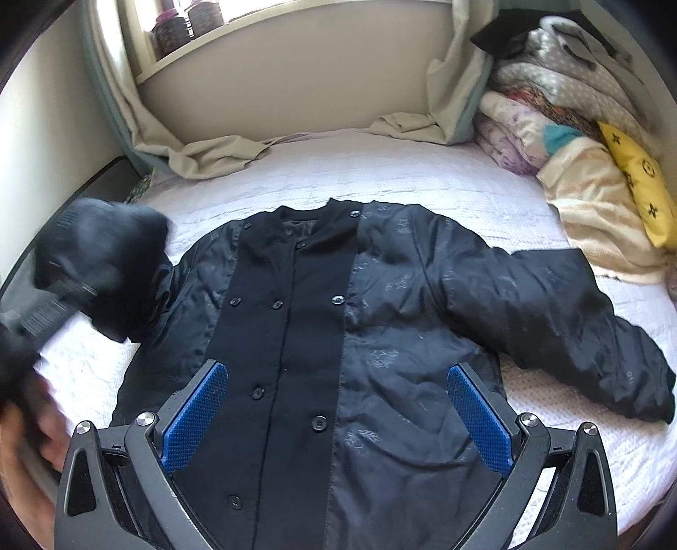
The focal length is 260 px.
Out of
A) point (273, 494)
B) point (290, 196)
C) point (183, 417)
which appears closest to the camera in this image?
point (183, 417)

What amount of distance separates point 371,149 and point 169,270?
23.64 inches

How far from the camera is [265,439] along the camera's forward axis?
21.6 centimetres

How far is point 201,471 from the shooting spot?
7.66 inches

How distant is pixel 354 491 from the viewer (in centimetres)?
17.0

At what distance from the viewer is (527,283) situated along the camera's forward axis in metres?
0.22

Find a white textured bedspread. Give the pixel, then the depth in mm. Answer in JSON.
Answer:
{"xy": [381, 169], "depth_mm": 562}

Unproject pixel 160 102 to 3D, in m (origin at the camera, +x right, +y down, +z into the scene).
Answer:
(-0.703, -0.755, 0.664)

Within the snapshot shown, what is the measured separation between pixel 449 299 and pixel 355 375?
124mm

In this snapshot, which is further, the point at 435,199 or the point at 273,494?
the point at 435,199

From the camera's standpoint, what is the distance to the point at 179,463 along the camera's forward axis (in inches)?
2.42

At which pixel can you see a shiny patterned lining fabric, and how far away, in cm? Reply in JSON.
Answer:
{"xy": [384, 345], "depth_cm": 26.5}

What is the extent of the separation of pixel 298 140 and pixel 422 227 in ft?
2.26

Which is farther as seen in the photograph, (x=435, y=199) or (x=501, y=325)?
(x=435, y=199)

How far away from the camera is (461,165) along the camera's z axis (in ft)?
1.74

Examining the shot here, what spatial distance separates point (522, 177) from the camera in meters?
0.46

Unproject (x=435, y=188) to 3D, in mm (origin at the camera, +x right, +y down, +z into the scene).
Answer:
(200, -202, 469)

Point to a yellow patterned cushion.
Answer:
[639,186]

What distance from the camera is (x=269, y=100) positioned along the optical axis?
2.379 feet

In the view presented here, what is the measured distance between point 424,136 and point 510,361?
0.69m
